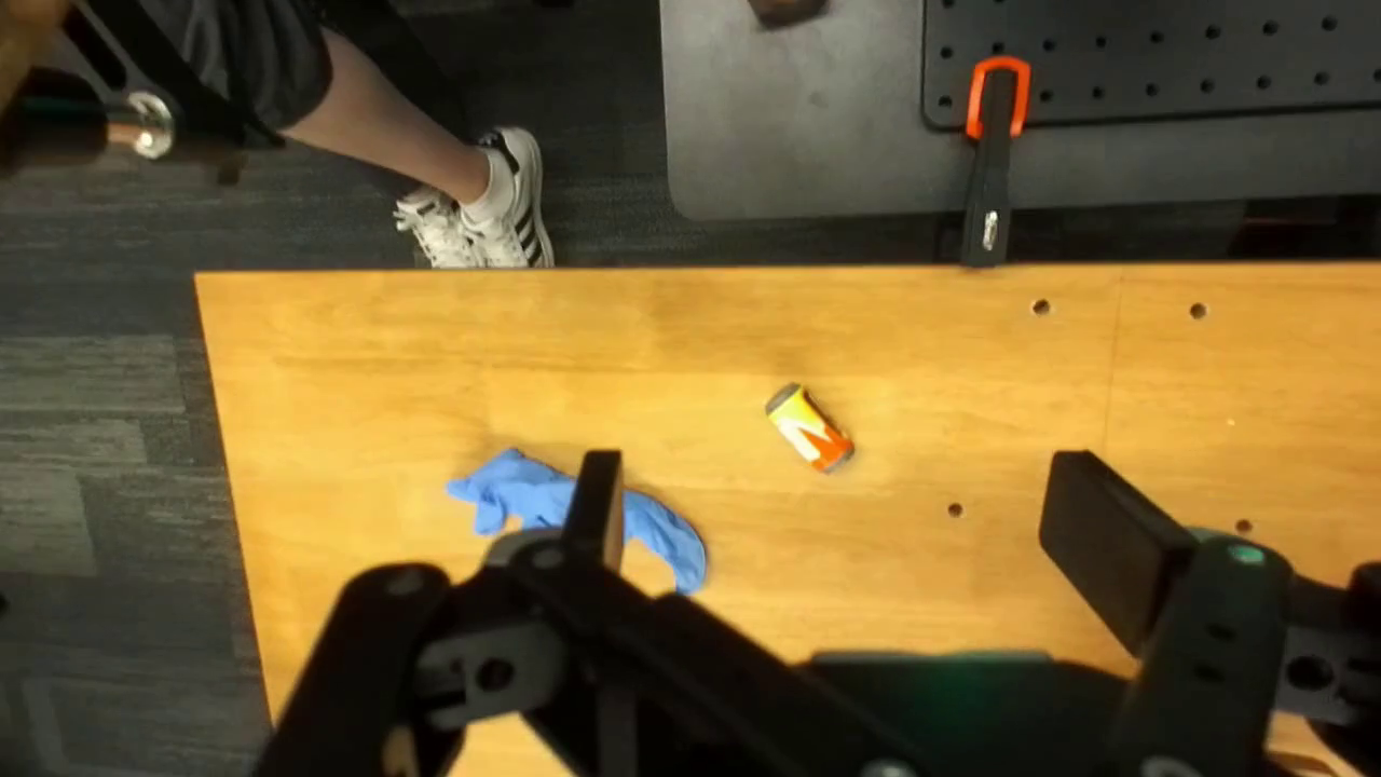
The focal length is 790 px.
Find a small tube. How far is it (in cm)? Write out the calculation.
Position in the image: (809, 428)
Edge pixels: (777, 392), (840, 465)
Size in pixels = sqrt((840 - 777)^2 + (465 - 392)^2) = 96 px
Physical size ≈ 5.7 cm
Depth = focal length * physical size / size in pixels = 790 * 5.7 / 96 = 46.9 cm
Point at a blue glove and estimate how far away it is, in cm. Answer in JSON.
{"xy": [523, 494], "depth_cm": 52.5}
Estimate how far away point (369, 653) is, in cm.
9.3
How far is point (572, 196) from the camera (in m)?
1.224
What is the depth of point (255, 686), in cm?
161.2
